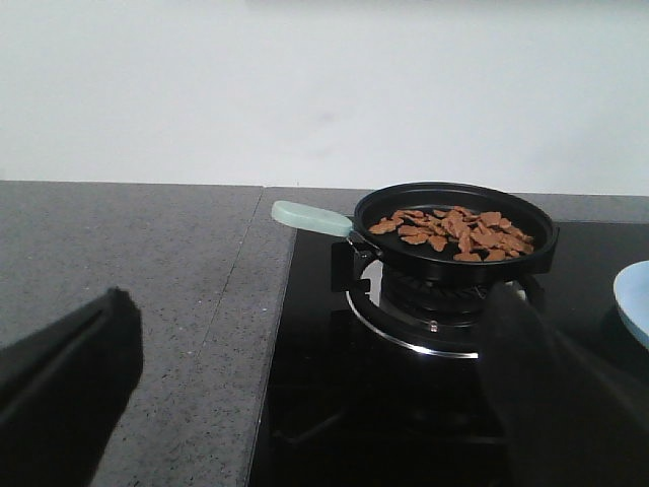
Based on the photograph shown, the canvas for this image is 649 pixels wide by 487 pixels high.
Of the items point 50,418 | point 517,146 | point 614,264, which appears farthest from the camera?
point 517,146

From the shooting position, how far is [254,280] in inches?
19.83

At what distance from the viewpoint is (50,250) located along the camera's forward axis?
21.80 inches

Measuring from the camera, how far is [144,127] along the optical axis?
69.4 centimetres

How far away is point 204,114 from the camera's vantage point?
682 millimetres

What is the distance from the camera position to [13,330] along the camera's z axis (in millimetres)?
430

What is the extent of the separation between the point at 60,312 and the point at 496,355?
1.478 feet

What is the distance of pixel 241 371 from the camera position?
0.39 metres

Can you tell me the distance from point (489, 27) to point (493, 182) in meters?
0.21

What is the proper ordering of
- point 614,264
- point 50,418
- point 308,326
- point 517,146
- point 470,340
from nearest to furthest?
point 50,418, point 470,340, point 308,326, point 614,264, point 517,146

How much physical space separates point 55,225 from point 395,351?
1.463 feet

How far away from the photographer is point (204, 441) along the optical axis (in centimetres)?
32.9

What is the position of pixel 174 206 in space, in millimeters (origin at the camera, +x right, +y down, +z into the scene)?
(-199, -19, 660)

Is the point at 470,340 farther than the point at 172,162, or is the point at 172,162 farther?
the point at 172,162

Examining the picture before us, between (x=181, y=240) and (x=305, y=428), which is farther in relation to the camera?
(x=181, y=240)

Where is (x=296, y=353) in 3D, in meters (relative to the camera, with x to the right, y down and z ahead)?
(-0.023, 0.106, 0.399)

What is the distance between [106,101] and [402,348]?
523mm

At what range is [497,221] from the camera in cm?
44.1

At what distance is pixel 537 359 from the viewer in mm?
85

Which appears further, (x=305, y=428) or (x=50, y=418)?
(x=305, y=428)

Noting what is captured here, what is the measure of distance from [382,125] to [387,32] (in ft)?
0.39

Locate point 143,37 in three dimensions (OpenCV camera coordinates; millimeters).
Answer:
(-231, -234, 638)

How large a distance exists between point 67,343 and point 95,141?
2.307ft
